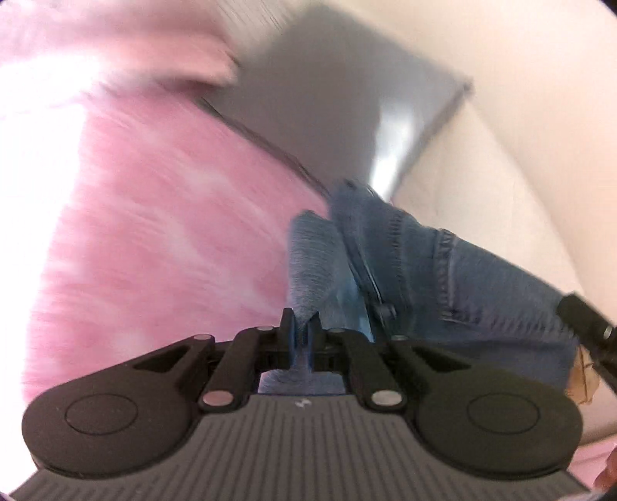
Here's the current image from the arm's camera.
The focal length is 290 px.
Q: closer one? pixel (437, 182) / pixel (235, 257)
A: pixel (235, 257)
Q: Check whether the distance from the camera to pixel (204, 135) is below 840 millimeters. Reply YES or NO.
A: YES
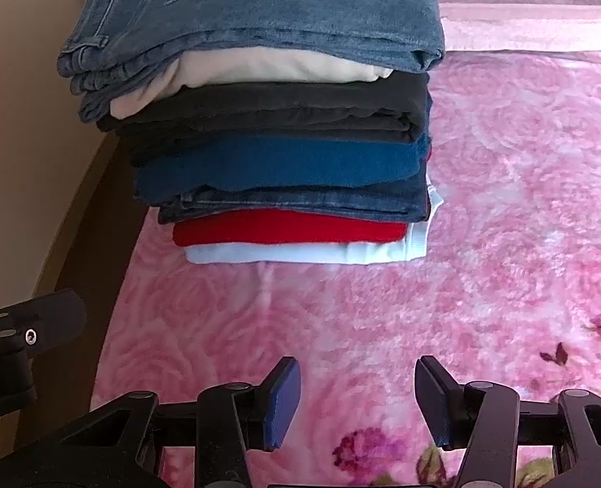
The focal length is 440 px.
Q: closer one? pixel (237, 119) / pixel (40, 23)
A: pixel (237, 119)
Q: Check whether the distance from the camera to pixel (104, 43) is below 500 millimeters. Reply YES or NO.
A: YES
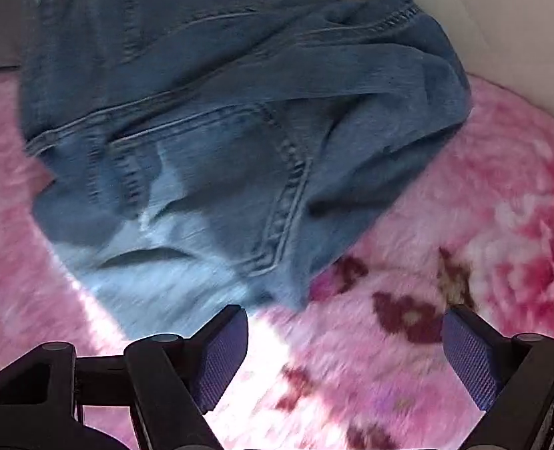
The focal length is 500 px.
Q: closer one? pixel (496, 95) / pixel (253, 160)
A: pixel (253, 160)
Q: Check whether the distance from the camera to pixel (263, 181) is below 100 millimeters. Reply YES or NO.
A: NO
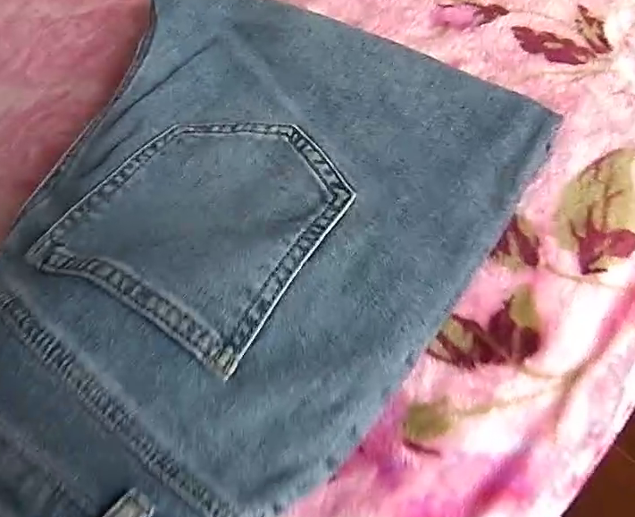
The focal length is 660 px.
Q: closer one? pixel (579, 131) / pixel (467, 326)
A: pixel (467, 326)
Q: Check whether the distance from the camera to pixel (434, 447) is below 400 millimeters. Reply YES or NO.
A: YES
